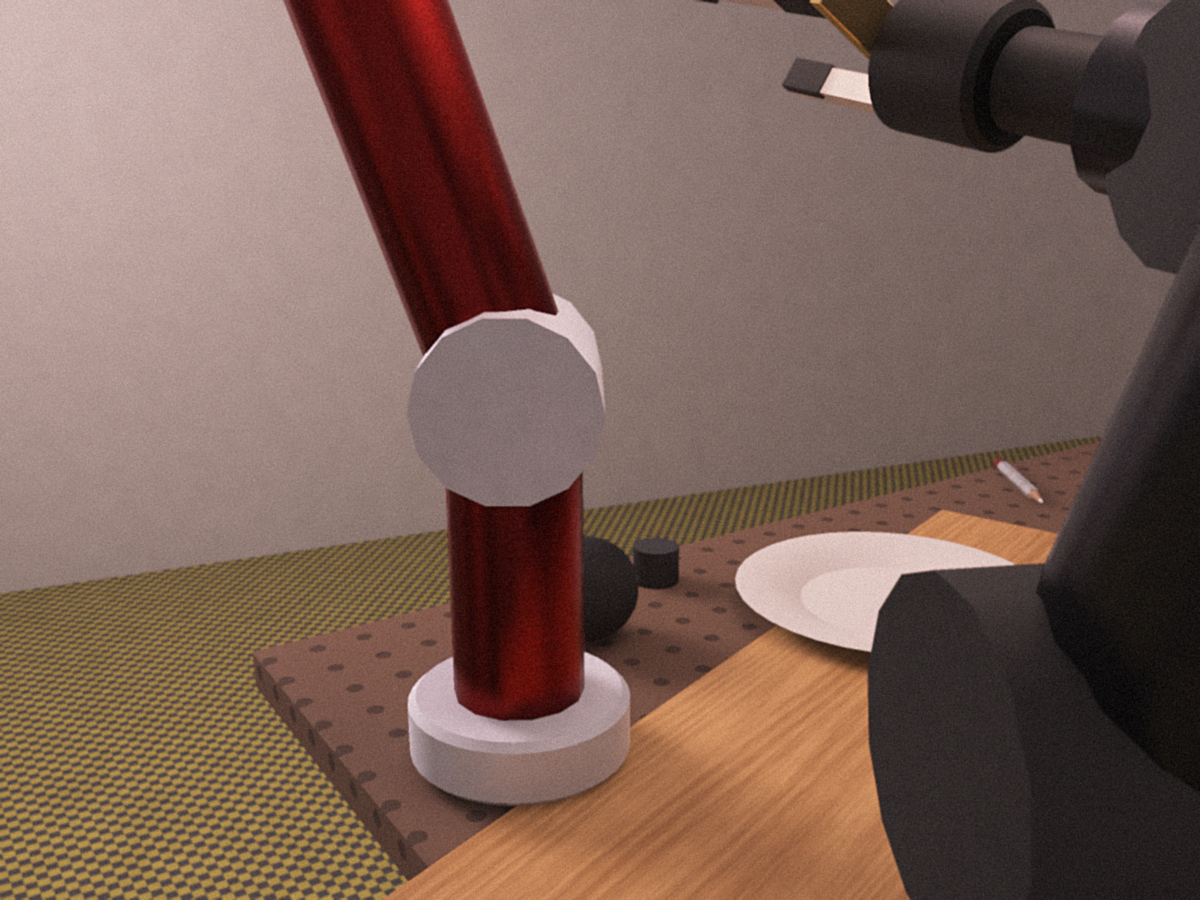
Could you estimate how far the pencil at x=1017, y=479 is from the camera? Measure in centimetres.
105.1
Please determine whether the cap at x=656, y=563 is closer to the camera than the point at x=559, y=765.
No.
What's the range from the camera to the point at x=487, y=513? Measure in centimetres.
56.0
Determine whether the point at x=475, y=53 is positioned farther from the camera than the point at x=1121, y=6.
No.
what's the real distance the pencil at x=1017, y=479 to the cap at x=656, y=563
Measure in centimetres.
39.9
